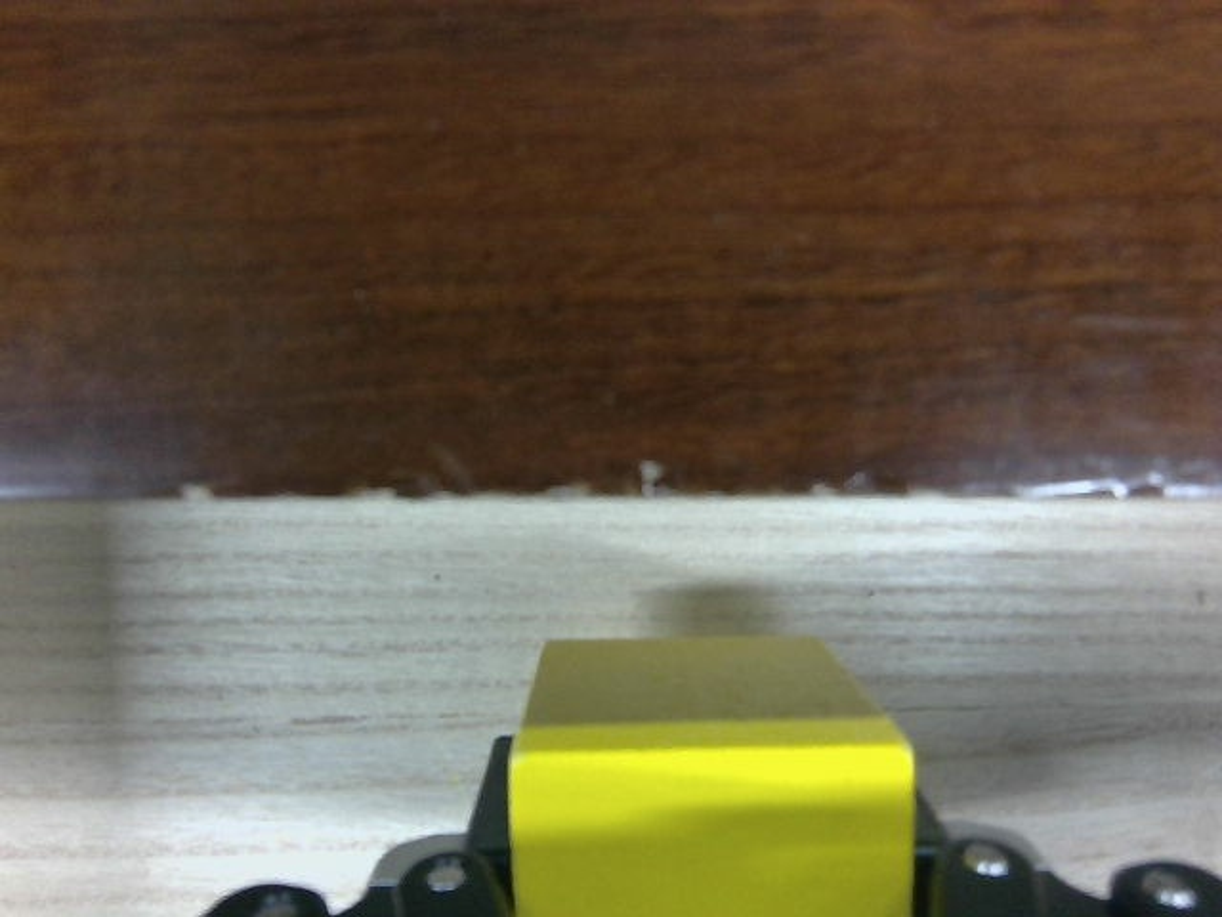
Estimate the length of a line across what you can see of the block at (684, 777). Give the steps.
Physical size: about 4.9 cm
Edges: (510, 777), (913, 777)
Size in the image = 913 - 510 = 403 px
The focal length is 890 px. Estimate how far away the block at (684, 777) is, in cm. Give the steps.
Distance = focal length * physical size / size in the image = 890 * 4.9 / 403 = 10.8 cm
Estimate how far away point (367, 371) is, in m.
0.09
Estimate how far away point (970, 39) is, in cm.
9.2
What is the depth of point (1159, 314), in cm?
9.3
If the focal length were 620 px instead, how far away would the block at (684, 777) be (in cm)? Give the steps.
Distance = focal length * physical size / size in the image = 620 * 4.9 / 403 = 7.5 cm
